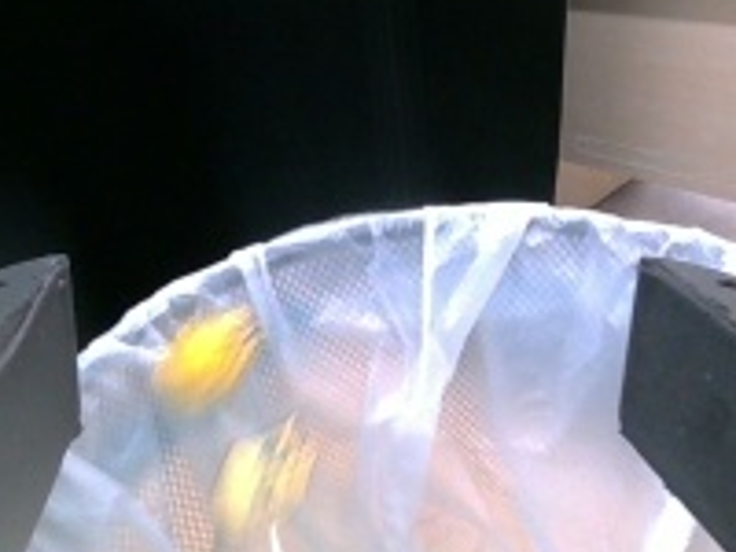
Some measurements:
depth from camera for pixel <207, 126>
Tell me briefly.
I'd say 4.3 feet.

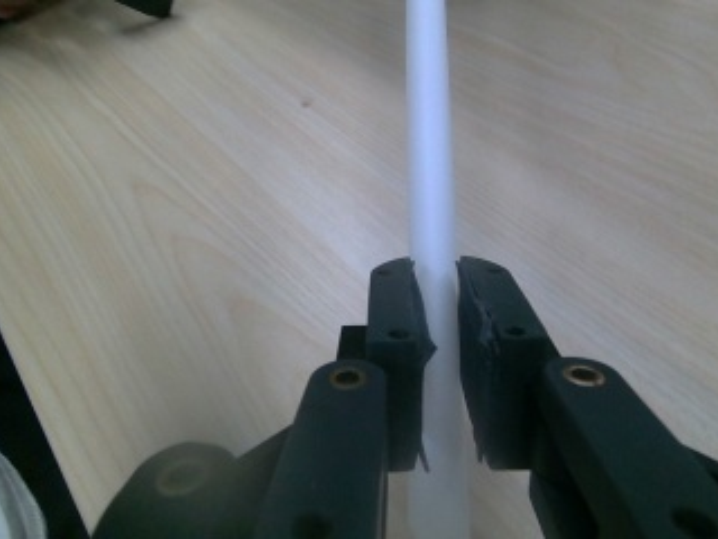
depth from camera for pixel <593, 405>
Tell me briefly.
I'd say 0.2 feet.

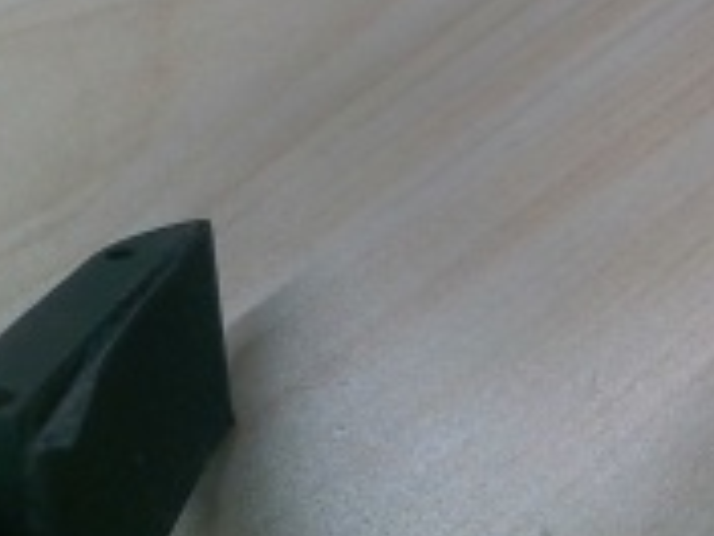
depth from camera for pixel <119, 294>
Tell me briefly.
I'd say 0.3 feet.

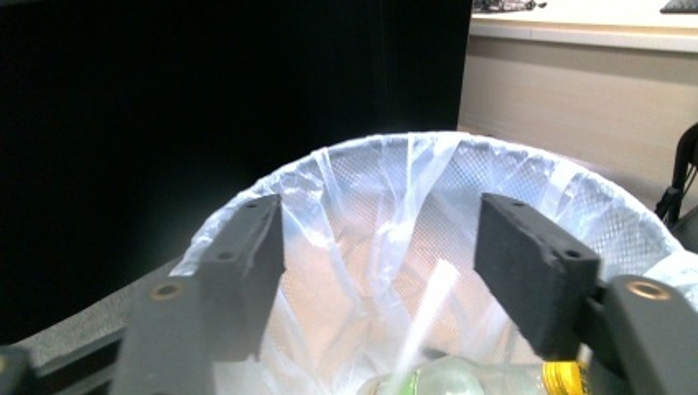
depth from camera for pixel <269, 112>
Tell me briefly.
I'd say 4.0 feet.

